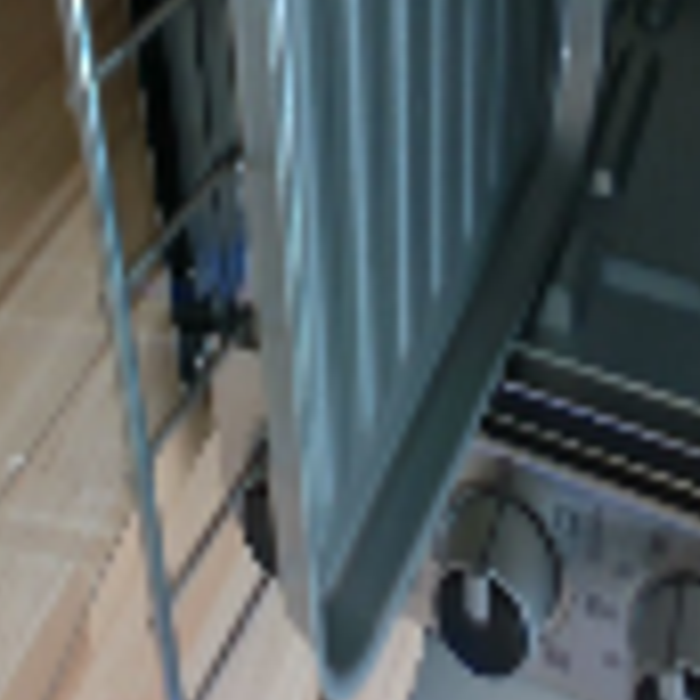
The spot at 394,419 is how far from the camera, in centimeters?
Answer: 24.7 cm
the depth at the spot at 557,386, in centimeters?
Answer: 29.2 cm
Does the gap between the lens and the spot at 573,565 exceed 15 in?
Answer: nope
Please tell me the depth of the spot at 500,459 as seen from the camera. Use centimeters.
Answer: 30.1 cm
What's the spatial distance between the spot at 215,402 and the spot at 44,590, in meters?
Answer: 0.077 m
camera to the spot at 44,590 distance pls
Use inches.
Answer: 11.6 in
